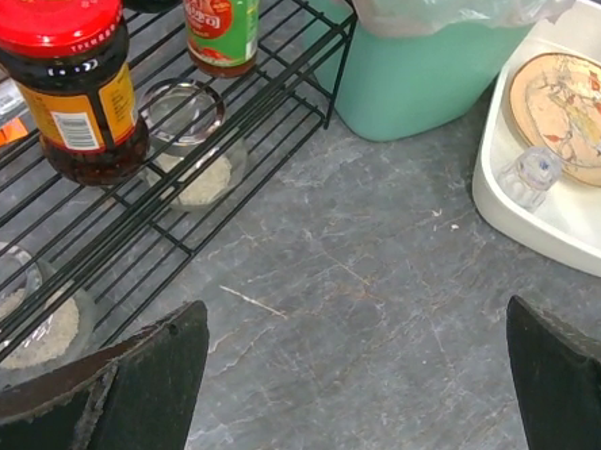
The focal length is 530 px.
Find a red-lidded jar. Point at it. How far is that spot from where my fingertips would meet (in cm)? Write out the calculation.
Where the fingertips would meet: at (355, 315), depth ~ 14.9 cm
Red-lidded jar: at (45, 7), depth ~ 24.6 cm
Ahead = object depth - fingertip depth = 24.6 - 14.9 = 9.7 cm
Right of the fingertips ~ -14.7 cm
Down from the fingertips ~ -13.1 cm
Total distance = sqrt(ahead**2 + right**2 + down**2) = sqrt(9.7**2 + (-14.7)**2 + (-13.1)**2) = 21.9 cm
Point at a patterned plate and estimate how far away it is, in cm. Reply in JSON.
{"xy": [570, 108], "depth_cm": 68.1}
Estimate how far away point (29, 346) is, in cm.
40.1
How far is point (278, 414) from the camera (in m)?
0.462
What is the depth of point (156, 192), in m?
0.353
